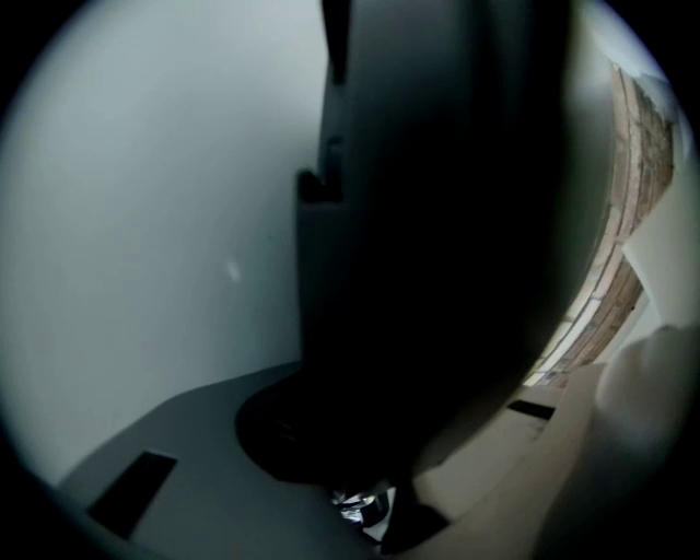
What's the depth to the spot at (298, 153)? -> about 76 millimetres
